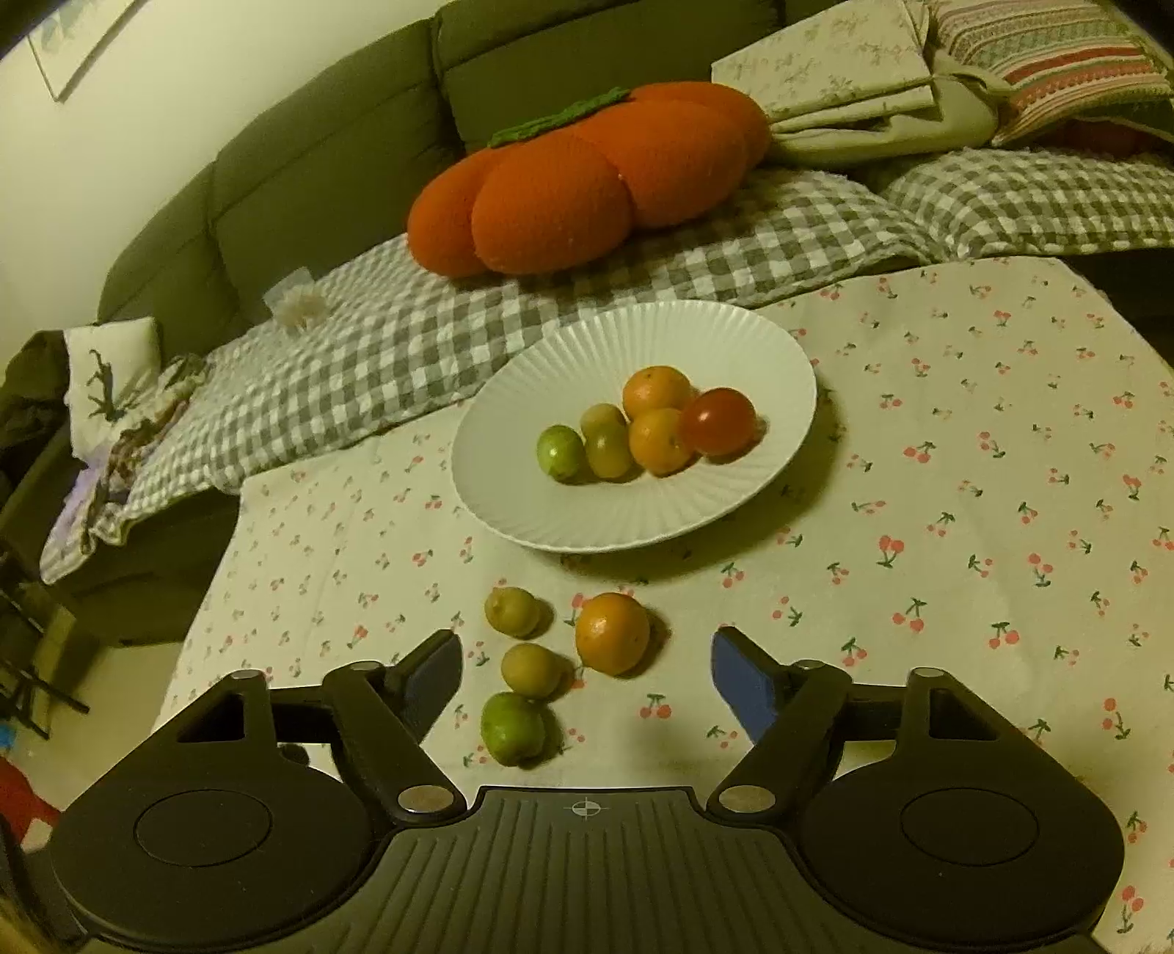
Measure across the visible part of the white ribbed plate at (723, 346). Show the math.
Actual size ≈ 20.1 cm
Edge pixels: (455, 489), (809, 364)
Size in pixels = sqrt((809 - 455)^2 + (489 - 364)^2) = 375 px
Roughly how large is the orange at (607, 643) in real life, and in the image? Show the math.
Actual size ≈ 3.4 cm
Edge pixels: (597, 670), (627, 596)
Size in pixels = sqrt((627 - 597)^2 + (670 - 596)^2) = 80 px
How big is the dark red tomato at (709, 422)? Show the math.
Actual size ≈ 3.8 cm
Edge pixels: (679, 422), (756, 422)
Size in pixels = 756 - 679 = 77 px
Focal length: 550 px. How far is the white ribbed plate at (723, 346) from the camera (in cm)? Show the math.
Depth = focal length * actual size / size in pixels = 550 * 20.1 / 375 = 29.5 cm
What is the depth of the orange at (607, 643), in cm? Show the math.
Depth = focal length * actual size / size in pixels = 550 * 3.4 / 80 = 23.4 cm
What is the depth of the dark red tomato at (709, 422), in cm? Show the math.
Depth = focal length * actual size / size in pixels = 550 * 3.8 / 77 = 27.1 cm
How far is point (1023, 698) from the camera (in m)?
0.150
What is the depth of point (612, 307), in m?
0.391
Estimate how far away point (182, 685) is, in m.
0.342
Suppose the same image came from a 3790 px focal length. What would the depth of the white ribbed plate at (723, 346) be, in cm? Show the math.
Depth = focal length * actual size / size in pixels = 3790 * 20.1 / 375 = 203.1 cm
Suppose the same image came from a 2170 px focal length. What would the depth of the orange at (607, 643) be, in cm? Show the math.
Depth = focal length * actual size / size in pixels = 2170 * 3.4 / 80 = 92.2 cm
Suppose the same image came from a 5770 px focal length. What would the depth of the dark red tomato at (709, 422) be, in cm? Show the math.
Depth = focal length * actual size / size in pixels = 5770 * 3.8 / 77 = 284.8 cm
